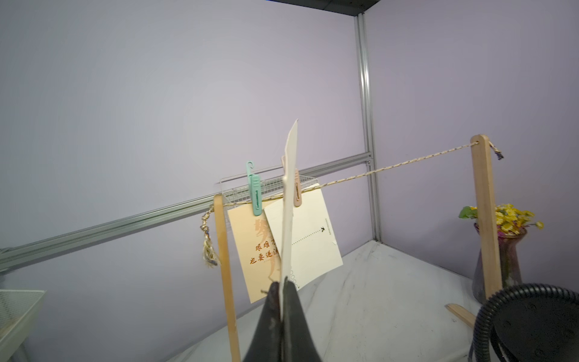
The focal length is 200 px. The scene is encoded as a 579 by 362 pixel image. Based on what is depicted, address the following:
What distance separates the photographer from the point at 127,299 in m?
0.535

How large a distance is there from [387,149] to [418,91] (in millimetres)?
236

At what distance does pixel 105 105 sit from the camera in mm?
480

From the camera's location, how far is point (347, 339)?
54.3cm

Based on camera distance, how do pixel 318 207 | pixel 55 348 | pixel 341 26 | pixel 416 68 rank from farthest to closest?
pixel 341 26
pixel 416 68
pixel 55 348
pixel 318 207

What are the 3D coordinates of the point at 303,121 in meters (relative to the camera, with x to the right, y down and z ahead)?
(0.069, -0.197, 0.752)

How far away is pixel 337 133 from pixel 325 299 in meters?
0.583

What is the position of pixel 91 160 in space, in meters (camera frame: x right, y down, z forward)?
(-0.455, -0.040, 0.477)

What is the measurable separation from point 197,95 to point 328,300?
0.721 metres

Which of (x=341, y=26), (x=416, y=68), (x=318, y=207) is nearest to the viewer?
(x=318, y=207)

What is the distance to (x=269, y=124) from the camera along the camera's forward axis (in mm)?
685

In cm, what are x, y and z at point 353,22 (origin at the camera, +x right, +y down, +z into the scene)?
(27.8, -59.3, 82.8)

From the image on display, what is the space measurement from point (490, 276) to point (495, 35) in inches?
22.94

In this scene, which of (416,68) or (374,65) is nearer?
(416,68)

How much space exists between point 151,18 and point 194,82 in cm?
16.0

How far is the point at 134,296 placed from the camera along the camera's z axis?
1.781 feet

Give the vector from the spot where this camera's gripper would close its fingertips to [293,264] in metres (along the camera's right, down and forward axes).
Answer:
(0.013, 0.075, 0.221)

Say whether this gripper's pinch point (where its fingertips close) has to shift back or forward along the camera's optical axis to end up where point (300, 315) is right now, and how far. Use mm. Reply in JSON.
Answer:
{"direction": "back", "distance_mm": 22}

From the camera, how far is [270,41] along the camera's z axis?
0.662m

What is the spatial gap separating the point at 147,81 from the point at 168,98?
5.5 cm

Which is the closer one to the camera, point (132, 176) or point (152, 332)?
point (132, 176)

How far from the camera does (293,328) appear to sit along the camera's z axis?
0.217 feet

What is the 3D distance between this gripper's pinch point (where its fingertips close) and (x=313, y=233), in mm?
234

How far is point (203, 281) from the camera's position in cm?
62.7

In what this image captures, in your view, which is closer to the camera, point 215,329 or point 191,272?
point 191,272

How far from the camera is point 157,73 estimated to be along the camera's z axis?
0.524 meters

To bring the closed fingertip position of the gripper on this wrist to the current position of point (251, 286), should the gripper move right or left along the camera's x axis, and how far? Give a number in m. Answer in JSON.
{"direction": "left", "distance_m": 0.050}
